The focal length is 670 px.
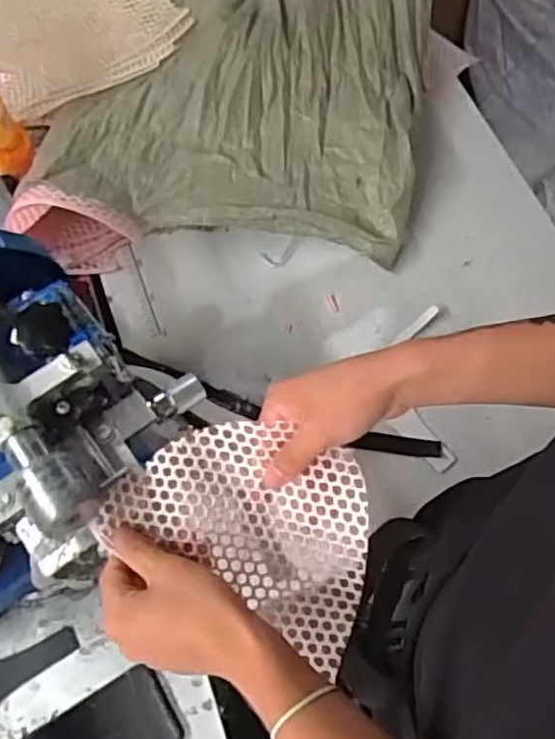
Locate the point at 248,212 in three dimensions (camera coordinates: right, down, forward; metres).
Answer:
(-0.031, -0.171, 0.751)

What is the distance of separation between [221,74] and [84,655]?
649 mm

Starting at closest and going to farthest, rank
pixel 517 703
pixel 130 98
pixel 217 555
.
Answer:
pixel 517 703
pixel 217 555
pixel 130 98

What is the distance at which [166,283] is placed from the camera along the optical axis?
79.3 centimetres

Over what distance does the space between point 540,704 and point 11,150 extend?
0.826m

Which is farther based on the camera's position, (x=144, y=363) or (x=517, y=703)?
(x=144, y=363)

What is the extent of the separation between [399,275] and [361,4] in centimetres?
36.3

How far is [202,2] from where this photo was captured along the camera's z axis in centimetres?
86.8

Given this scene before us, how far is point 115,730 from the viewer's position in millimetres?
590

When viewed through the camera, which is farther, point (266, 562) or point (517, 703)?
point (266, 562)

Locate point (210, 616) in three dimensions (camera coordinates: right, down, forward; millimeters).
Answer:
(-38, 146, 393)

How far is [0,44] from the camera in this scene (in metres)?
0.956

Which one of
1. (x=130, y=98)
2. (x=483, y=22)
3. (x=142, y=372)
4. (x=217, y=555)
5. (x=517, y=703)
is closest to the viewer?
(x=517, y=703)

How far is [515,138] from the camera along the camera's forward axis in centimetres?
152.6

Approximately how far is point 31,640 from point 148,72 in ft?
2.216

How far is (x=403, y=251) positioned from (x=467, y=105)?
0.848 ft

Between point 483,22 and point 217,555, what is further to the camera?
point 483,22

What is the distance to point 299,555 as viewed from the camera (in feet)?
1.586

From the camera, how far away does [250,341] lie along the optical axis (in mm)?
758

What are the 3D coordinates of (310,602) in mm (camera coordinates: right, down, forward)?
(25, 170, 482)

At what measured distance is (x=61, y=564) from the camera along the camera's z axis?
0.463 metres

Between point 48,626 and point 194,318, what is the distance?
1.155ft

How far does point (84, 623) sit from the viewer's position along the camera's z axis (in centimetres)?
63.5
